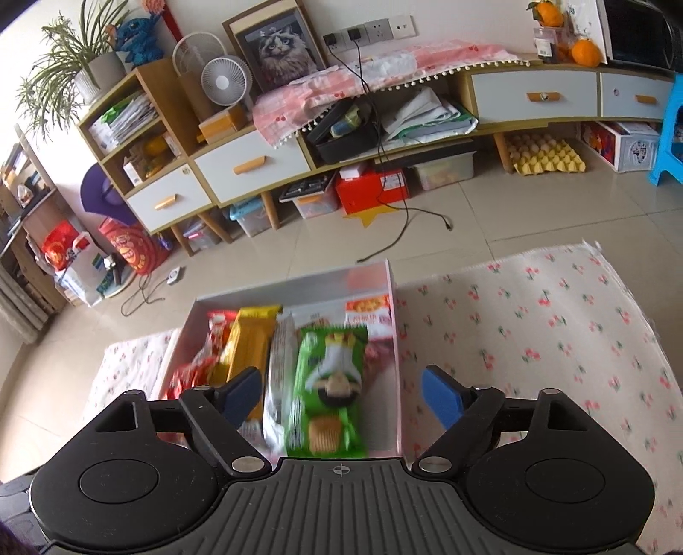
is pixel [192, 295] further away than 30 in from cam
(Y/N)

Y.

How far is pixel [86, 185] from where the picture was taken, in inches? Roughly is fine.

About 39 in.

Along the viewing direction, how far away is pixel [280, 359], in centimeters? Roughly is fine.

About 28 cm.

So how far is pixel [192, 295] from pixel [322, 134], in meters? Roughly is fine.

About 0.74 m.

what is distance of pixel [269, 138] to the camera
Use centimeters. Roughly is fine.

About 88 cm.

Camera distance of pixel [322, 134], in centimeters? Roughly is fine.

About 86 cm.

